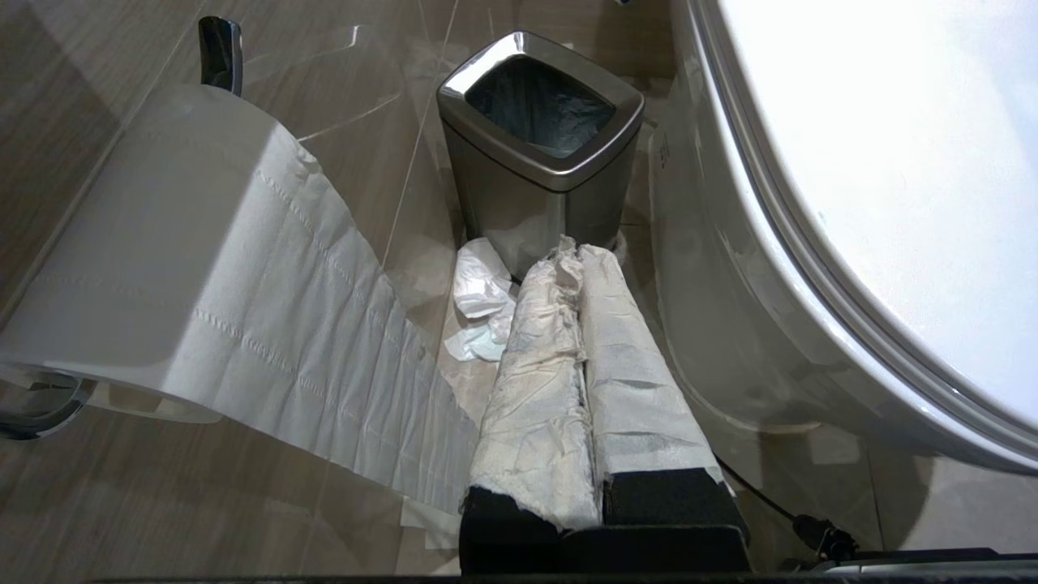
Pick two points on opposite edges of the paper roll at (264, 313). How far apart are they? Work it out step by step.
Actual size: about 10.1 cm
Edge pixels: (230, 417), (316, 161)
Apparent size = sqrt((316 - 230)^2 + (417 - 161)^2) = 270 px
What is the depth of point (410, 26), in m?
0.561
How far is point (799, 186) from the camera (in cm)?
35.6
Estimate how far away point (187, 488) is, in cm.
29.4
